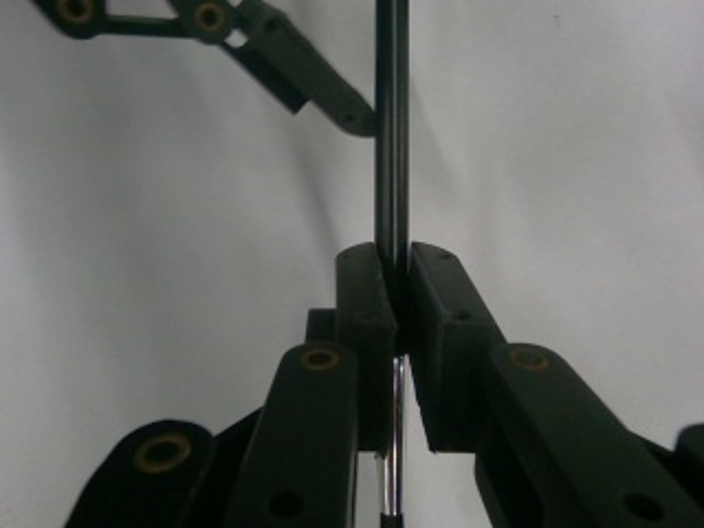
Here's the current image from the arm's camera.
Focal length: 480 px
1. Of the two, pixel <159, 425> and the rod at <390, 122>, which is closest to the camera?
pixel <159, 425>
2. How much distance separates the camera from pixel <632, 392>? Use millimetres. Digits only.
154
3. In this picture, how far from the camera is pixel <311, 229>? Use millimetres. Digits only.
159
4. Which object lies further away from the lens, pixel <447, 320> or pixel <190, 331>?
pixel <190, 331>
5. What's the camera depth reading for pixel <696, 324>? Use millimetres. Digits only.
156
6. 310 mm: is pixel <245, 163> farther than that from the camera?
no
7. Report the point-to-point distance between the rod at <390, 122> and pixel <447, 320>. Use millimetres. Digits only.
39
